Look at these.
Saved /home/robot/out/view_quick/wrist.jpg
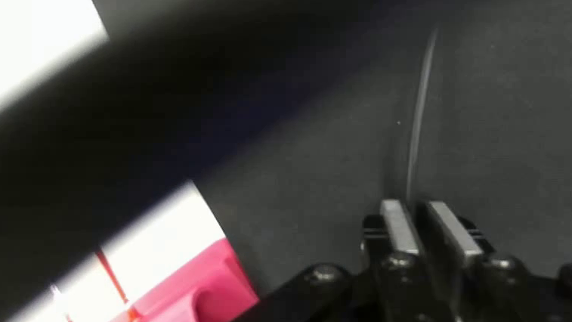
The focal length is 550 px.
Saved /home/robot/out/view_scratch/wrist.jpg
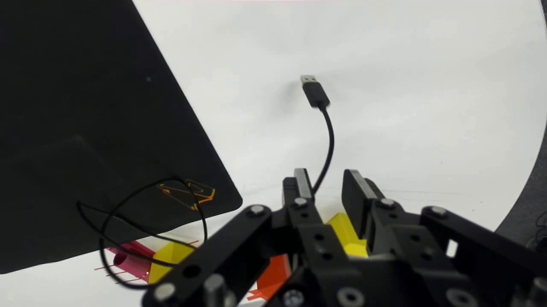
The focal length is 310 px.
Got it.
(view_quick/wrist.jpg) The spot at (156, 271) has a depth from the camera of 21.2 cm.
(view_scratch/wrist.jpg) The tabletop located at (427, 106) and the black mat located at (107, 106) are 31.8 cm apart.
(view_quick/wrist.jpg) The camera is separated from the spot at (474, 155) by 17.6 cm.
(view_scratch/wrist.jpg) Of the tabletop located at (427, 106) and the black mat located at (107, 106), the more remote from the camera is the tabletop.
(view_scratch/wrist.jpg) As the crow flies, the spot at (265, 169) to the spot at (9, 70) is 24.5 cm.
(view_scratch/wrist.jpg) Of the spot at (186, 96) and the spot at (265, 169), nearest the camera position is the spot at (186, 96).
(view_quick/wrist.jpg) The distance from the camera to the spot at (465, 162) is 17.7 cm.
